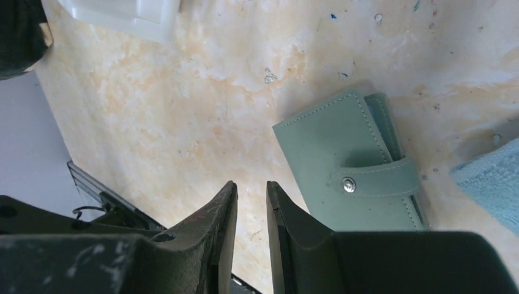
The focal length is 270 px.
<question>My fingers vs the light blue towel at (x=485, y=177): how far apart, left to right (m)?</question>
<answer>0.106 m right</answer>
